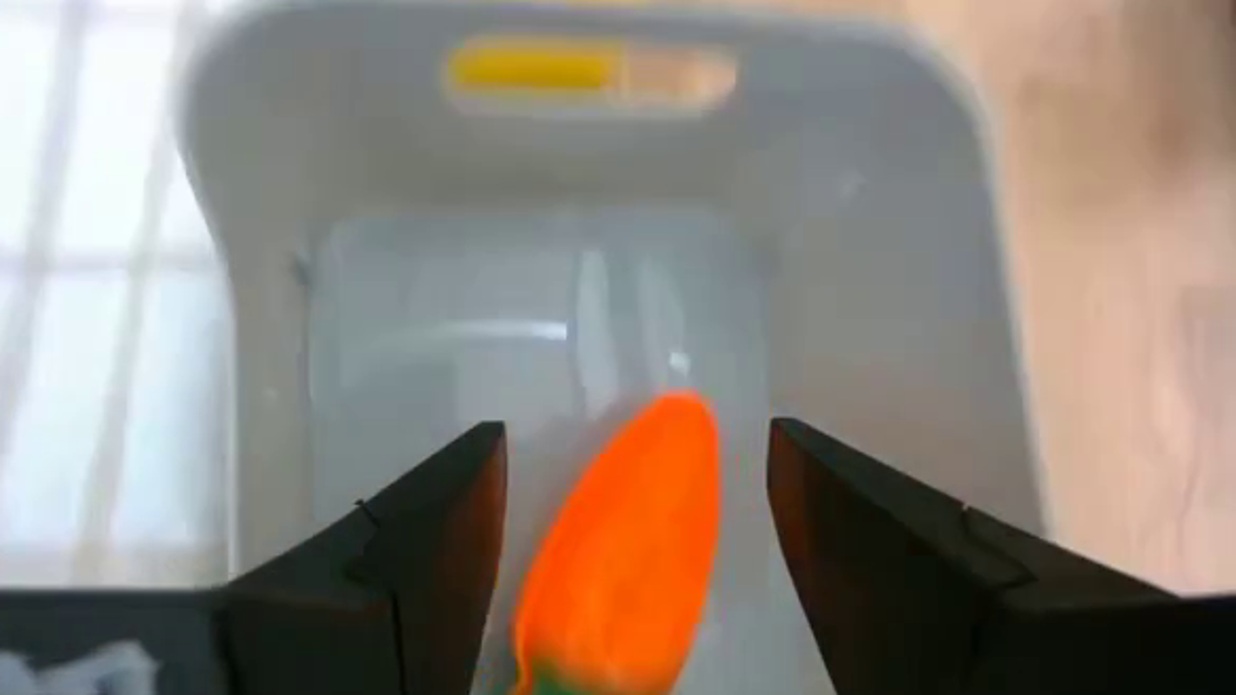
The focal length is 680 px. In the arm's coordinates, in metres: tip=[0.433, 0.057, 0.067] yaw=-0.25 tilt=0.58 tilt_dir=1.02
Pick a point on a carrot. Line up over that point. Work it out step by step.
Carrot: pixel (620, 571)
Spot straight below the gripper: (551, 451)
Error right in the picture: about 0.011 m
Error up in the picture: about -0.026 m
Picture right, in the arm's axes = (cos(yaw), sin(yaw)) = (cos(-0.25), sin(-0.25)) = (0.969, -0.247)
Picture up, in the arm's axes = (-sin(yaw), cos(yaw)) = (0.247, 0.969)
Move = error right * picture right + error up * picture up = 0.011 * (0.969, -0.247) + (-0.026) * (0.247, 0.969) = (0.004, -0.028) m
Target = tip + move = (0.433, 0.057) + (0.004, -0.028) = (0.437, 0.029) m
Distance to move = sqrt(0.004^2 + (-0.028)^2) = 0.028 m
Lined up to begin with (within 0.02 m)? 0.028 >= 0.02, so no
